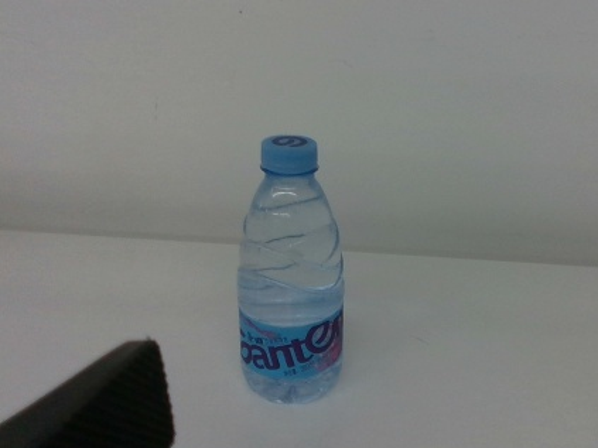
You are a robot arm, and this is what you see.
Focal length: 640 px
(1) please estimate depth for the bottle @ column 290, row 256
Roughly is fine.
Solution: Approx. 36 cm.
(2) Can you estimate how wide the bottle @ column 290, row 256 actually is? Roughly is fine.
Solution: Approx. 6 cm.
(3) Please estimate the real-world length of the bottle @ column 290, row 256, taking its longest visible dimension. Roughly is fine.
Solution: Approx. 16 cm.
